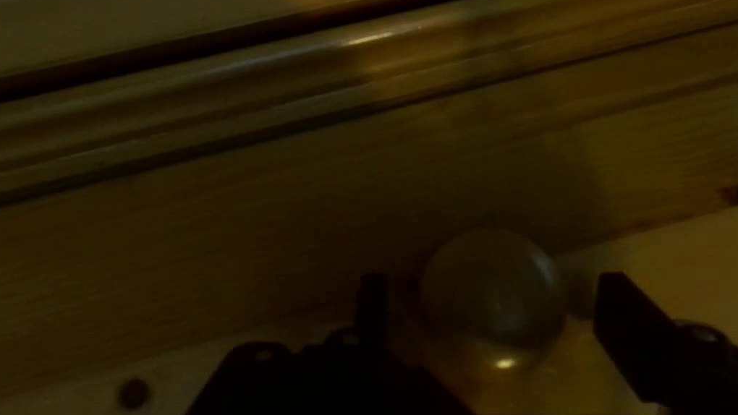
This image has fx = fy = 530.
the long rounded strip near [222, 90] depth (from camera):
17.5 centimetres
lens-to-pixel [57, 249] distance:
17.3 centimetres
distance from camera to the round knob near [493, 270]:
15.4 centimetres
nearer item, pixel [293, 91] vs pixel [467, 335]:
pixel [467, 335]
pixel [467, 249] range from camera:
15.8 centimetres
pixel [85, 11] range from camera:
17.7 centimetres
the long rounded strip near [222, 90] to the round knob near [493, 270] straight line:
10.2 centimetres
